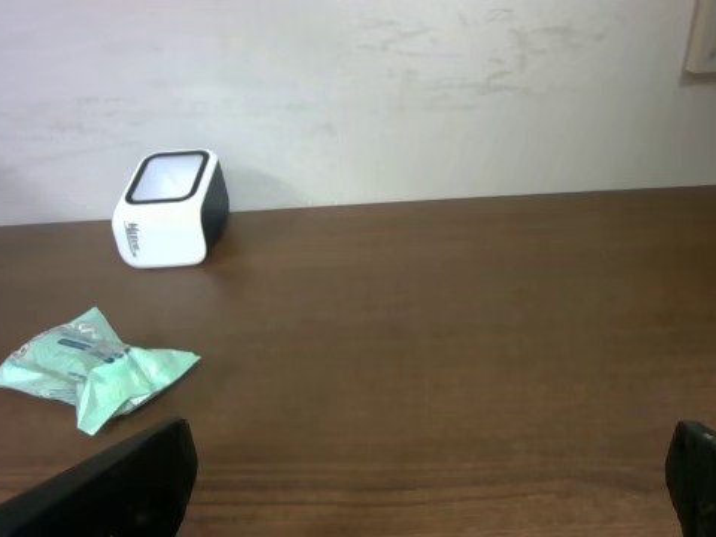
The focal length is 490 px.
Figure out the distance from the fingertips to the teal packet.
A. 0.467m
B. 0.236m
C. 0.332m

C

